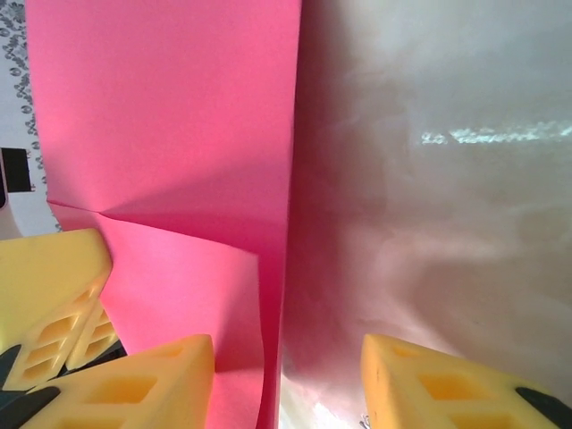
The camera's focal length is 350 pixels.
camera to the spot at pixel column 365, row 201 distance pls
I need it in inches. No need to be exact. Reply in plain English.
The range from the camera to the spot at pixel column 365, row 201 is 4 inches.

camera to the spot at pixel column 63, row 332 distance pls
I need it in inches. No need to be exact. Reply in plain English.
The range from the camera to the spot at pixel column 63, row 332 is 4 inches.

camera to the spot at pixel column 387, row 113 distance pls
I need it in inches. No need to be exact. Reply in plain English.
The range from the camera to the spot at pixel column 387, row 113 is 4 inches.

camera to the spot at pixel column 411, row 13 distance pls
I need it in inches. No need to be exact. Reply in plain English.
The range from the camera to the spot at pixel column 411, row 13 is 3 inches.

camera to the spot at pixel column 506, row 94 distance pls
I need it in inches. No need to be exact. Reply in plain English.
The range from the camera to the spot at pixel column 506, row 94 is 3 inches.

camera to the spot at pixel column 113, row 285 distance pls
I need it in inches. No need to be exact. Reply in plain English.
The range from the camera to the spot at pixel column 113, row 285 is 4 inches.

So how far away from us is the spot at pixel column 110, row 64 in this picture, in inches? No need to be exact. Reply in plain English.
The distance from the camera to the spot at pixel column 110, row 64 comes out to 4 inches.

